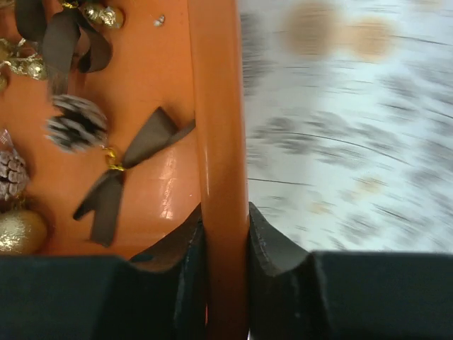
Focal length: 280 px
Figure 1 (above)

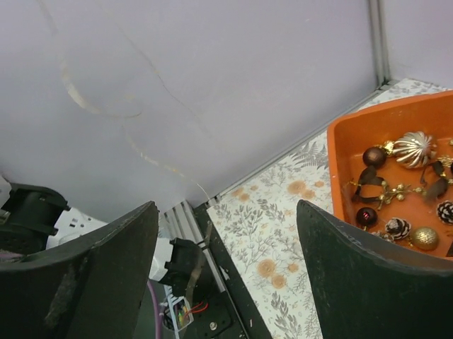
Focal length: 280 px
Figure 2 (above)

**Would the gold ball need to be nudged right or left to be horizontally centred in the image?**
Left.

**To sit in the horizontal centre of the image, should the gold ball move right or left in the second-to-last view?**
Right.

